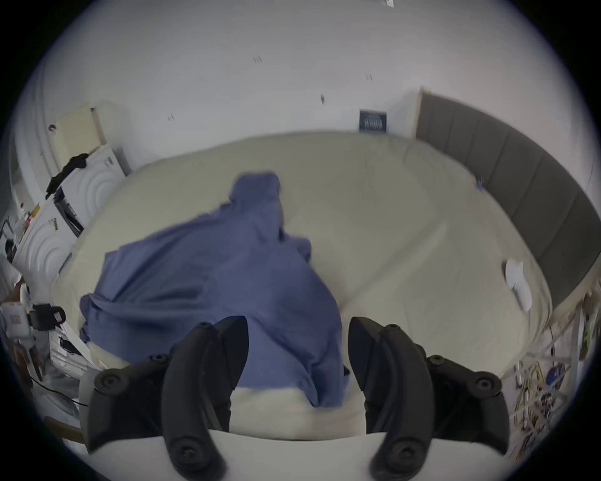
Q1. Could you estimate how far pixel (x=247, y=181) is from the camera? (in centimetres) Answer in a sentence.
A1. It's 44.5 cm away.

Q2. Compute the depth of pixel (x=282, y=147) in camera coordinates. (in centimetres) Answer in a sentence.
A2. I'd say 70.6 cm.

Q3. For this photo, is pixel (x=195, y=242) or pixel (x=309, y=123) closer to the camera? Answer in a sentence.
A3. Pixel (x=195, y=242) is the nearer one.

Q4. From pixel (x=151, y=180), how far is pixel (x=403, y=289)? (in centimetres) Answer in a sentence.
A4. They're about 110.7 cm apart.

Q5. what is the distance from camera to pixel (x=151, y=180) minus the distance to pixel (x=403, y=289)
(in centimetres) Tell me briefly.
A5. 42.0 cm, approximately.

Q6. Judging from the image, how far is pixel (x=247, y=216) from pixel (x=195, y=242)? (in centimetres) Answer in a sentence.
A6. I get 12.3 cm.

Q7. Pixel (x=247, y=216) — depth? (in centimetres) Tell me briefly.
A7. Approximately 36.6 cm.

